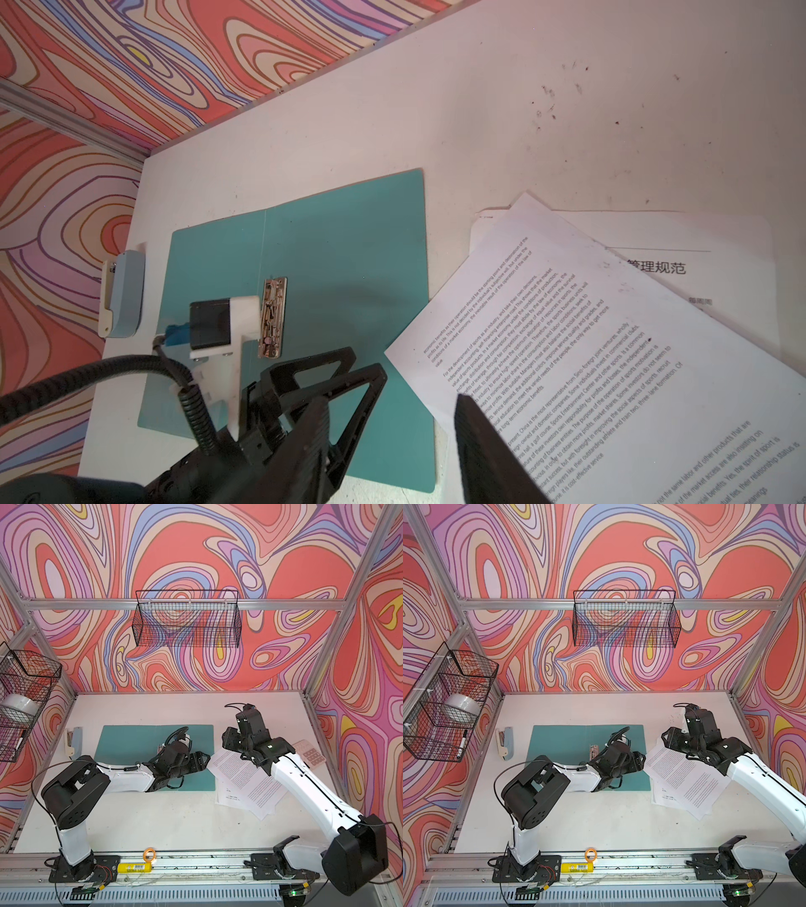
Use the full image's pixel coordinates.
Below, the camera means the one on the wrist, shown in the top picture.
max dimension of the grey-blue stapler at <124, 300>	14.7 centimeters
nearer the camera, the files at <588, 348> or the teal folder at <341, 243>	The files
